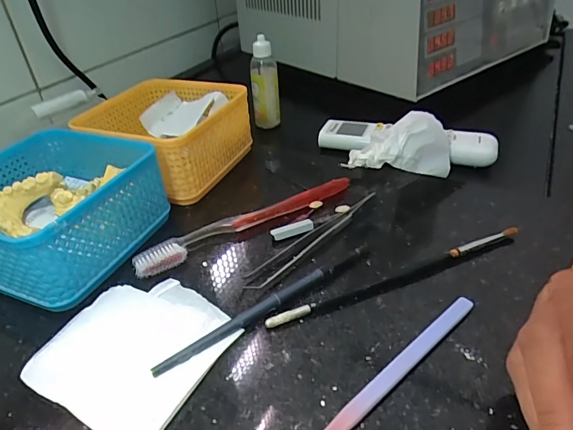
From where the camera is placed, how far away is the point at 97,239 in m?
0.278

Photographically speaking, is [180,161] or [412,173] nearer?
[180,161]

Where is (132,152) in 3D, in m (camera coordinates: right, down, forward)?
(-0.127, -0.051, 0.339)

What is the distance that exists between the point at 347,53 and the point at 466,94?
0.793 feet

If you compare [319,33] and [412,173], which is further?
[319,33]

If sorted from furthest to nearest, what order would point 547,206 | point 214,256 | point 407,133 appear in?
point 407,133 → point 547,206 → point 214,256

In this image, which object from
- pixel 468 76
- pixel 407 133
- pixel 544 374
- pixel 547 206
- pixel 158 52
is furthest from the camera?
pixel 158 52

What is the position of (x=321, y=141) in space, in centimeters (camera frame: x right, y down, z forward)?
(3.9, -8.2, 46.8)

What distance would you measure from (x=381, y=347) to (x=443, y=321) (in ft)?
0.133

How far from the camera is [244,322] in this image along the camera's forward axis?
0.249 meters

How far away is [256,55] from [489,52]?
32.2 cm

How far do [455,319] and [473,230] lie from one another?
0.301 ft

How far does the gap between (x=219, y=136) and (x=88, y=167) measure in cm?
12.2

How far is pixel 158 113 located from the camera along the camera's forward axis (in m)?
0.425

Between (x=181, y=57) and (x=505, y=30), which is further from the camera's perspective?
(x=181, y=57)

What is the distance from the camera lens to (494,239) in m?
0.301

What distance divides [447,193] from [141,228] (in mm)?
254

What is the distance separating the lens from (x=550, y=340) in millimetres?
148

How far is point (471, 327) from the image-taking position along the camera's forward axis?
0.247 metres

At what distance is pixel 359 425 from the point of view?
0.204 meters

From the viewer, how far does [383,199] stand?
35.2 centimetres

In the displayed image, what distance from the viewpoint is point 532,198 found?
353mm

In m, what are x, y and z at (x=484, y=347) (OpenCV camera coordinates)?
(0.109, 0.073, 0.236)
